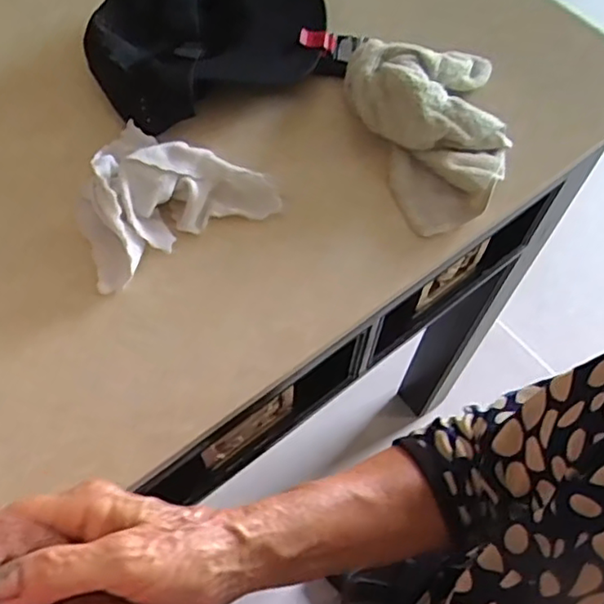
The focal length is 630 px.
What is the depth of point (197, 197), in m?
0.48
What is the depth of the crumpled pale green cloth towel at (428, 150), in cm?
53.7
